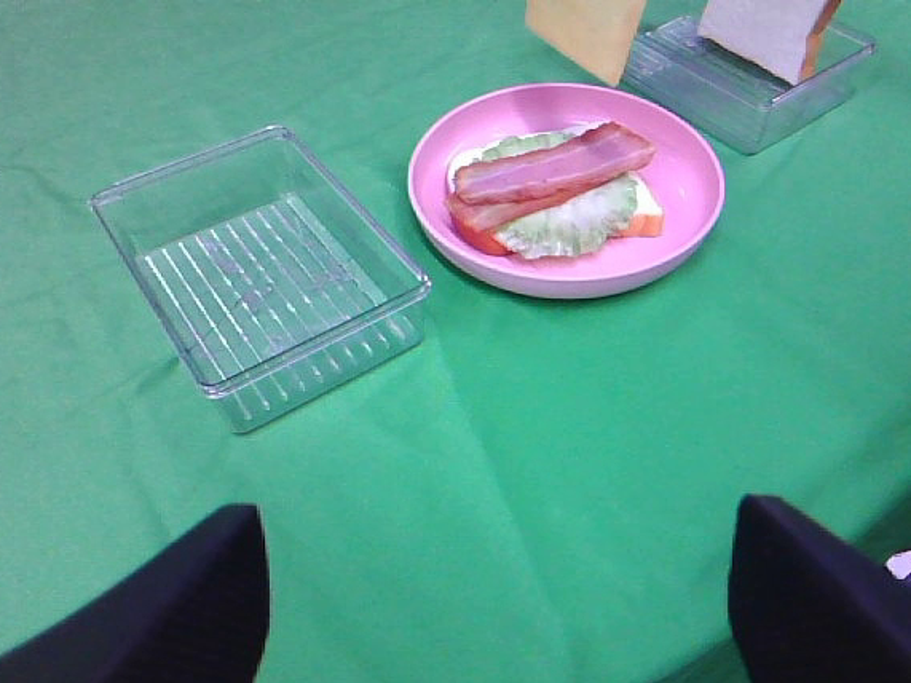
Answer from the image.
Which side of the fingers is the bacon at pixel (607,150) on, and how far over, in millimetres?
Right 81 mm.
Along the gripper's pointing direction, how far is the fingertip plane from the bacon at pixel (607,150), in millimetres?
441 mm.
